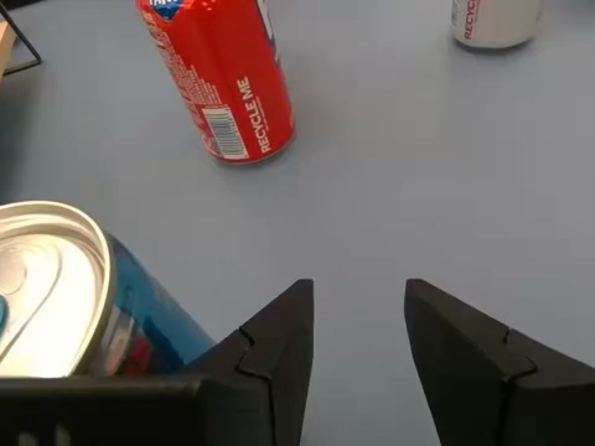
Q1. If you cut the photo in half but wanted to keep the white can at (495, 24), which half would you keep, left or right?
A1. right

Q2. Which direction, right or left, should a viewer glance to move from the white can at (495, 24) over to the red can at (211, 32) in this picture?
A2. left

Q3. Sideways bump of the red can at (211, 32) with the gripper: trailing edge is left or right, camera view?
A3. right

